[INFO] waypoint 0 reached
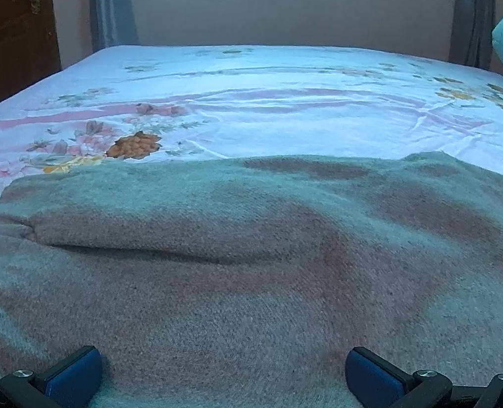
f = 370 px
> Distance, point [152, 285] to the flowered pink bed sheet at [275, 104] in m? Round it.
0.4 m.
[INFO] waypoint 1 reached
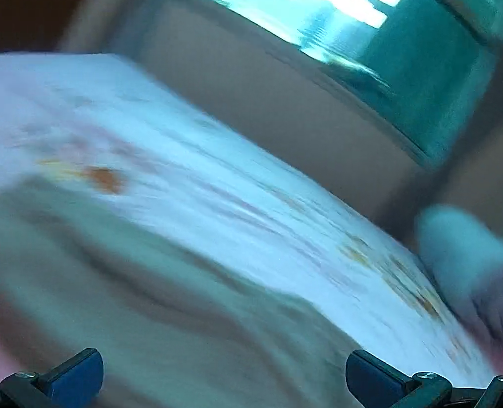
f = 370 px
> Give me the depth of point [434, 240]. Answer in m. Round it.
1.3 m.
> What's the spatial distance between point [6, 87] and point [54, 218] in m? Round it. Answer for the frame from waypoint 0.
2.0 m.
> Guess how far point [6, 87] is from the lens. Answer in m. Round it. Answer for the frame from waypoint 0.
1.6 m.
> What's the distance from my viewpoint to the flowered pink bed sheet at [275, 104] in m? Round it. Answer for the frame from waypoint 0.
0.5 m.
